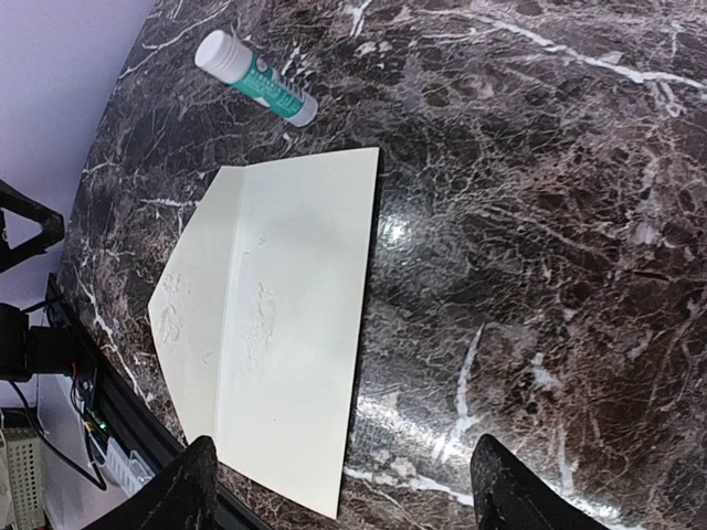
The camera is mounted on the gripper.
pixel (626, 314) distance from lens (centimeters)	13
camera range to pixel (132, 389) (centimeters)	32
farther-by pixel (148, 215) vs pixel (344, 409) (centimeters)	14
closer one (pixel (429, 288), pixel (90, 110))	pixel (429, 288)
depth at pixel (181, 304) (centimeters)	28
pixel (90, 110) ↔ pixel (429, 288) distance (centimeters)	61
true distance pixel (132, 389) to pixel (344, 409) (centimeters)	25
